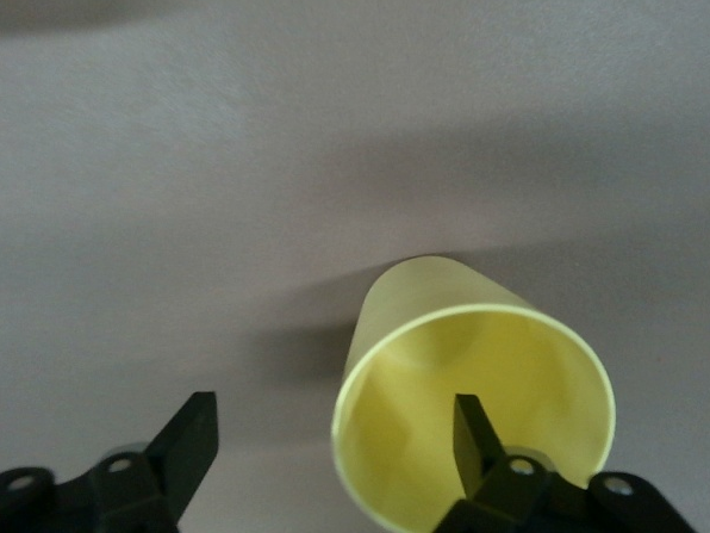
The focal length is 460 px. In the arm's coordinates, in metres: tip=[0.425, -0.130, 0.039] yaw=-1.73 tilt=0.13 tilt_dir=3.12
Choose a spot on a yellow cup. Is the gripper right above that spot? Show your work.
Yellow cup: pixel (455, 342)
Where the gripper would land: (338, 366)
Error right in the picture ~ 0.052 m
Error up in the picture ~ 0.011 m
Picture right, in the arm's axes = (cos(yaw), sin(yaw)) = (cos(-1.73), sin(-1.73)) = (-0.159, -0.987)
Picture up, in the arm's axes = (-sin(yaw), cos(yaw)) = (0.987, -0.159)
Move = error right * picture right + error up * picture up = 0.052 * (-0.159, -0.987) + 0.011 * (0.987, -0.159) = (0.003, -0.053) m
New position = tip + move = (0.425, -0.130) + (0.003, -0.053) = (0.428, -0.183) m
Distance to move = sqrt(0.003**2 + (-0.053)**2) = 0.053 m
Lined up (within 0.02 m)? 0.053 >= 0.02, so no
